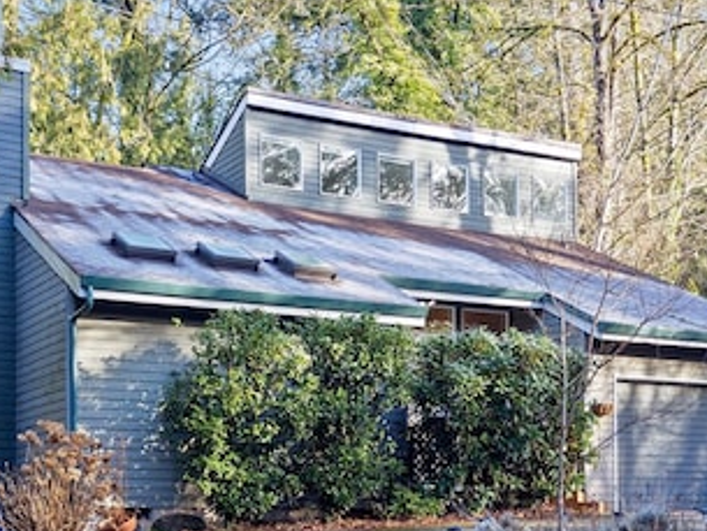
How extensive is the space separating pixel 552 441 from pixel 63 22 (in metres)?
14.3

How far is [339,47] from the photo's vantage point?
30546 millimetres

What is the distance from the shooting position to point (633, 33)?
27.7 m

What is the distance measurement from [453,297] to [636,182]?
11819 millimetres

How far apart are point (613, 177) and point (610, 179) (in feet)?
0.73

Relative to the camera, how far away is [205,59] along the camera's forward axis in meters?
29.8

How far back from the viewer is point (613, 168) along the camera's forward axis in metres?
27.4

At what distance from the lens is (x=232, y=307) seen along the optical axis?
14.9 meters

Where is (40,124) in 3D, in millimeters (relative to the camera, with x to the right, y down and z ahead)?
(-5744, -2605, 25666)

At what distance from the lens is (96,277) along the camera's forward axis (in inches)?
554

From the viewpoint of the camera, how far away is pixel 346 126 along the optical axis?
69.3ft

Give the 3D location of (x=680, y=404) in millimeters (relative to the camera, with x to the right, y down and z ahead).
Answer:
(4538, 1930, 19220)

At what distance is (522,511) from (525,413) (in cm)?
117

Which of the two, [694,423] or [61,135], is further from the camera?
[61,135]

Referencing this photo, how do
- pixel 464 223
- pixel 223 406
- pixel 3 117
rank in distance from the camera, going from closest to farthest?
1. pixel 223 406
2. pixel 3 117
3. pixel 464 223

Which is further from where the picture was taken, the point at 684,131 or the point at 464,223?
the point at 684,131

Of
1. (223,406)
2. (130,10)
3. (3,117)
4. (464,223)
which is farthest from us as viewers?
(130,10)

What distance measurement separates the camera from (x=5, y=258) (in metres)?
16.9

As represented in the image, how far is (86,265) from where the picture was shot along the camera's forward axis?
47.3 ft

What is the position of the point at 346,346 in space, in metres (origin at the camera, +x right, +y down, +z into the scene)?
(-0.07, 0.86, 14.90)

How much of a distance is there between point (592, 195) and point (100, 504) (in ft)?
53.3

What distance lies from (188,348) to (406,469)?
2851 millimetres

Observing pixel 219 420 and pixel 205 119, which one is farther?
pixel 205 119
